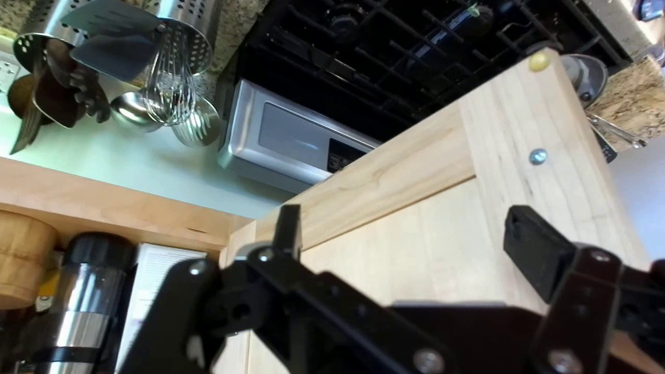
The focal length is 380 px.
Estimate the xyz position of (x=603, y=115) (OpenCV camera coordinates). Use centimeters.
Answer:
(74.4, -20.2, 105.8)

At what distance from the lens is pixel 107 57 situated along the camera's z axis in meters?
0.51

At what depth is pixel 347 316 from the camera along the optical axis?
0.273 feet

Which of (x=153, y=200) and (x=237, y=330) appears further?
(x=153, y=200)

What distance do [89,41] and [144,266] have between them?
1.049 feet

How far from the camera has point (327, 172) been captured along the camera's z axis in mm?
811

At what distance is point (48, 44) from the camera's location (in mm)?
574

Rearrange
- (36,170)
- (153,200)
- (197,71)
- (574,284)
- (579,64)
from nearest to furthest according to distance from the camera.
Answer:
(574,284) < (36,170) < (153,200) < (197,71) < (579,64)

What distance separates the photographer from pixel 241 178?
2.770 feet

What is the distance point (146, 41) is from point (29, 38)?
0.646 feet

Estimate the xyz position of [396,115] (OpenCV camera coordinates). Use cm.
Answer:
(16.5, -19.5, 102.5)

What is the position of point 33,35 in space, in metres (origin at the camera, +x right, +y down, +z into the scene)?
(-0.460, -0.233, 0.582)

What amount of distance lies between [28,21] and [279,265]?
72.6 centimetres

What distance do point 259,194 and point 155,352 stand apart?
0.79 metres

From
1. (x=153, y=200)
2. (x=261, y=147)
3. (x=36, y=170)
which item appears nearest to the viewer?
(x=36, y=170)

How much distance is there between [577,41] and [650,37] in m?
0.15

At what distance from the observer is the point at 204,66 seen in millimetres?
643

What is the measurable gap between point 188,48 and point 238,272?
1.977 ft

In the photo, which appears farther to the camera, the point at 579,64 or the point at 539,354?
the point at 579,64

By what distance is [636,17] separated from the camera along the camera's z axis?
2.554 feet

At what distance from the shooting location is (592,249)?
0.401ft

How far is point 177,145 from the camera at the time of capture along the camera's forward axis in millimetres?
784

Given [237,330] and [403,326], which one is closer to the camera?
[403,326]
